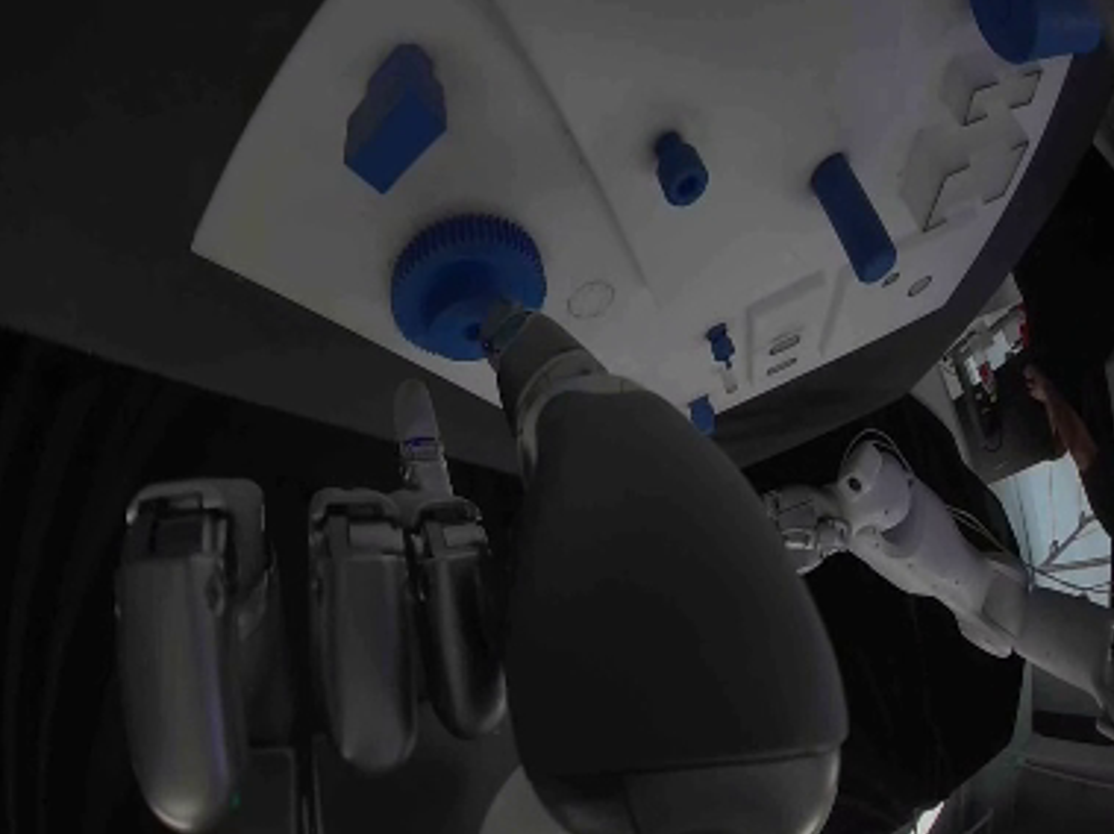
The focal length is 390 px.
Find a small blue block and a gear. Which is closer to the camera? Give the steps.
Small blue block: at (395, 110), depth ~ 6.8 cm
Gear: at (465, 283), depth ~ 13.2 cm
Depths: 6.8 < 13.2
Closer: small blue block
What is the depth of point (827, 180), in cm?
10.1
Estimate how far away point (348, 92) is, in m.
0.08
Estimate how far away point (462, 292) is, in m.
0.13
